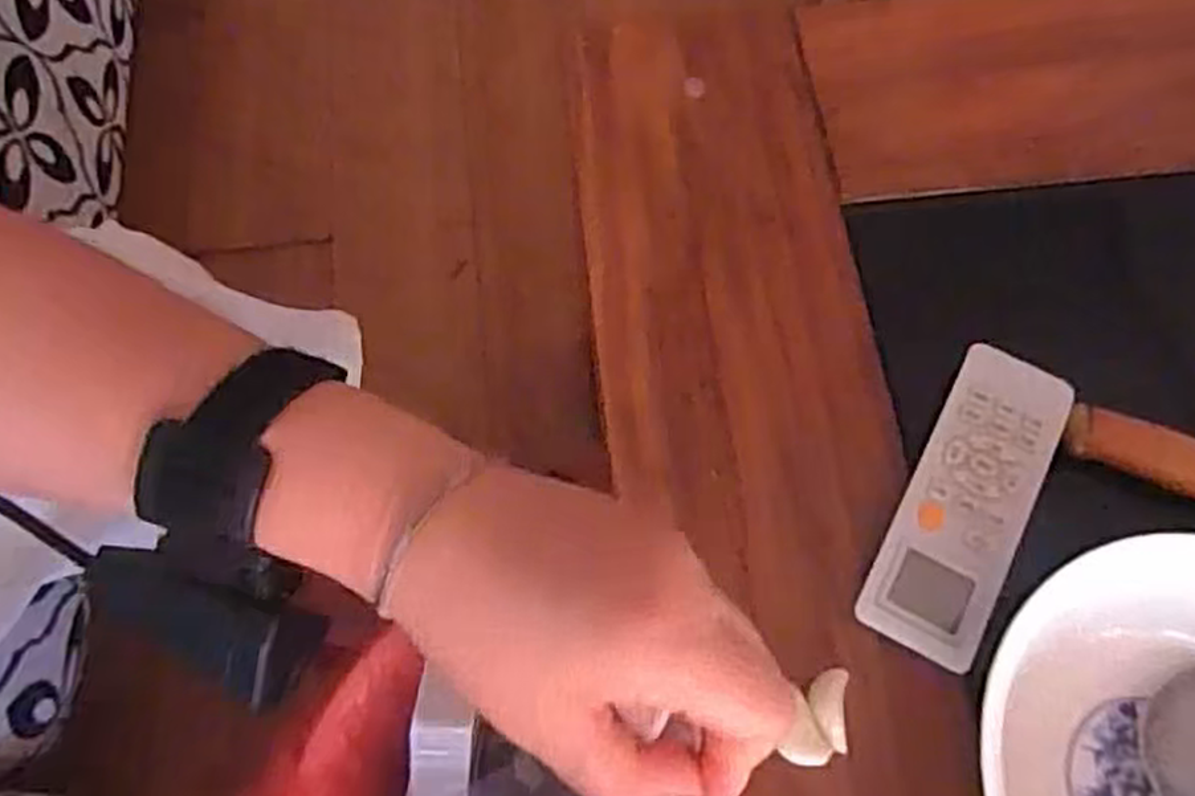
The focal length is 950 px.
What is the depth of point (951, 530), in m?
0.379
